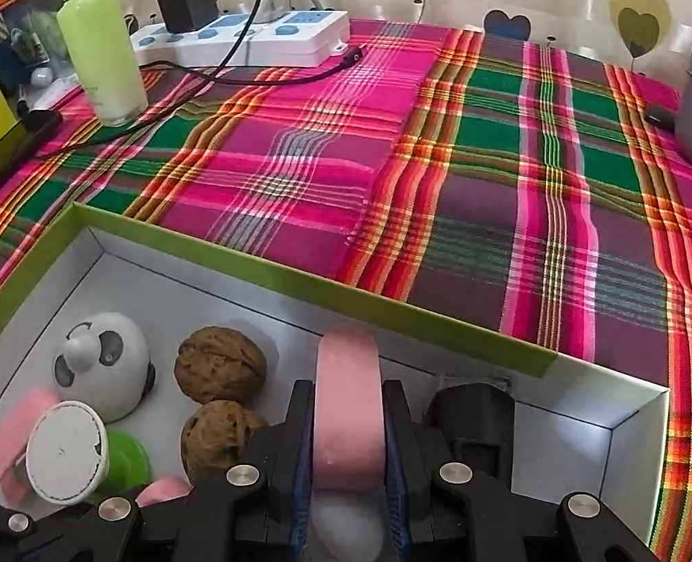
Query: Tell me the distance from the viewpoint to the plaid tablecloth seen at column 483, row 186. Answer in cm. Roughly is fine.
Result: 19 cm
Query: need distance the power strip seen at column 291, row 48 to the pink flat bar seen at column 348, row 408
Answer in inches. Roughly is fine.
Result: 11 in
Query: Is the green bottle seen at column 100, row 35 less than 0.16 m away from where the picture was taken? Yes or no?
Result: no
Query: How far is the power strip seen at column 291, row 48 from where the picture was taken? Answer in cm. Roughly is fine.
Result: 28 cm
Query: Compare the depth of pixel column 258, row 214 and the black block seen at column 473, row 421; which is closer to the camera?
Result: the black block seen at column 473, row 421
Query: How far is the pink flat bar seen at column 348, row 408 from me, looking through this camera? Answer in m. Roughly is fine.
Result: 0.10 m
